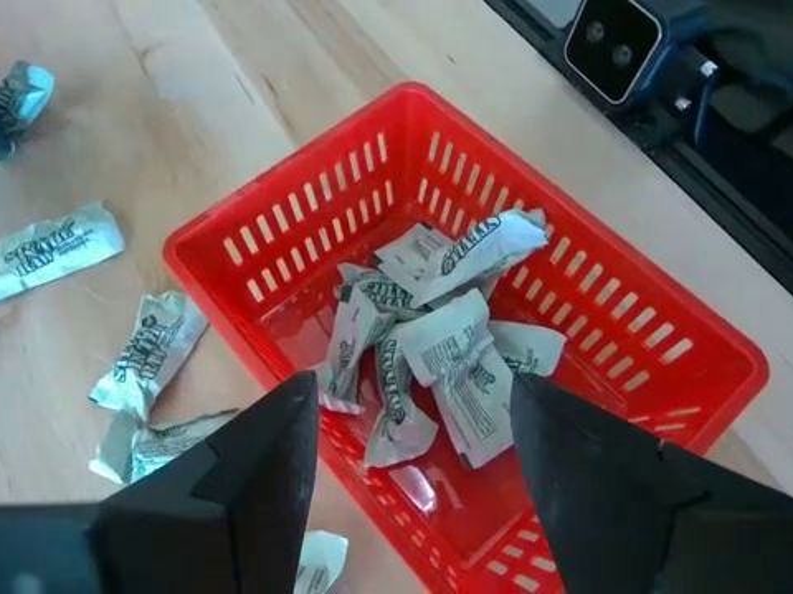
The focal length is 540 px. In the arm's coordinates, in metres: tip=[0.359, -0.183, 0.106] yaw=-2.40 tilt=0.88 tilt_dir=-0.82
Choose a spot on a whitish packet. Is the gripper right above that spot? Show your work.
Whitish packet: at (60, 246)
Going straight down, the gripper lands at: (402, 486)
Gap right in the image ≈ -0.146 m
Gap up in the image ≈ 0.100 m
Image right, in the arm's axes = (cos(yaw), sin(yaw)) = (cos(-2.40), sin(-2.40)) = (-0.737, -0.675)
Image up, in the arm's axes = (-sin(yaw), cos(yaw)) = (0.675, -0.737)
Move = gap right × image right + gap up × image up = -0.146 × (-0.737, -0.675) + 0.100 × (0.675, -0.737) = (0.175, 0.025) m
Goal = tip + move = (0.359, -0.183) + (0.175, 0.025) = (0.534, -0.158) m
Distance to move = √(0.175² + 0.025²) = 0.177 m
Lined up (within 0.02 m)? 0.177 ≥ 0.02, so no
